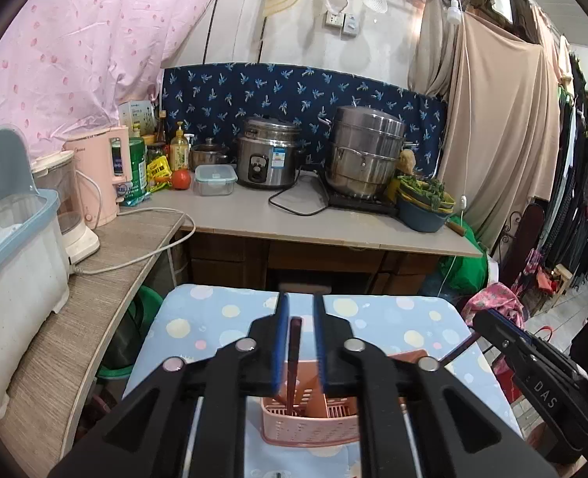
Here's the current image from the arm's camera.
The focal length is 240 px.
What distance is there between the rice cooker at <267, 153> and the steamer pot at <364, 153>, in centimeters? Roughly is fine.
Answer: about 34 cm
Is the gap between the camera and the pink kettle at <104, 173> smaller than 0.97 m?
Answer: yep
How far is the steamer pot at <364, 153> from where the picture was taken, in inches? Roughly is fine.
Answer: about 30 in
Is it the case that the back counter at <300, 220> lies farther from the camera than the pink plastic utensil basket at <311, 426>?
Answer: yep
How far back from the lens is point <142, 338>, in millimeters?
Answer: about 559 mm
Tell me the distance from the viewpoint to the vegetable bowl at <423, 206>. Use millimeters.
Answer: about 737 mm
